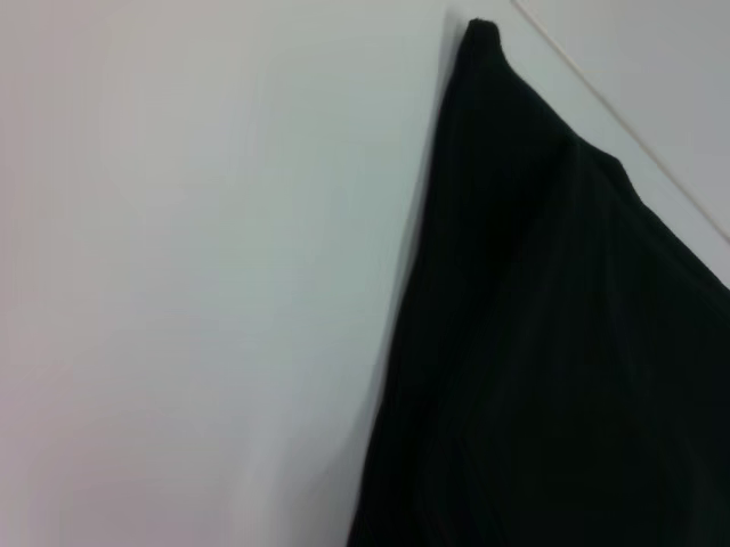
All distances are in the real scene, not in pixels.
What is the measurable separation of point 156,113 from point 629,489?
23.1cm

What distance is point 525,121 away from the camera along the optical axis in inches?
11.14

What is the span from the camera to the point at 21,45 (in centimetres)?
15.9

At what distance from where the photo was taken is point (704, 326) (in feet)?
1.173

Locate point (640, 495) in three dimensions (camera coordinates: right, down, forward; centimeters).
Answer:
(11.6, 8.9, 28.8)

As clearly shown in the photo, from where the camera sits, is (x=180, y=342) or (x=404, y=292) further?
(x=404, y=292)

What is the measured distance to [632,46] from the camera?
37.8 centimetres

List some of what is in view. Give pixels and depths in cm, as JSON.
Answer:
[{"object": "black shirt", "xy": [549, 342], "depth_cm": 26.5}]

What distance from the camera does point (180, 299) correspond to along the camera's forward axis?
17.2 cm

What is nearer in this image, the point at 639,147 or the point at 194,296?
the point at 194,296

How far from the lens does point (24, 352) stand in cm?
14.6

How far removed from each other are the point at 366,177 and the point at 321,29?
0.050 metres

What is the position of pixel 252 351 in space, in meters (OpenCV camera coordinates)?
(-0.028, 0.019, 0.183)

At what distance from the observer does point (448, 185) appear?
0.810ft

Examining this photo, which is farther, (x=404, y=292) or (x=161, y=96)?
(x=404, y=292)

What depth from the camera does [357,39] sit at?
0.237m

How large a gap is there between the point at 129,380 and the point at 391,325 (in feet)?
0.286

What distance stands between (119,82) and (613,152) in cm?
24.6
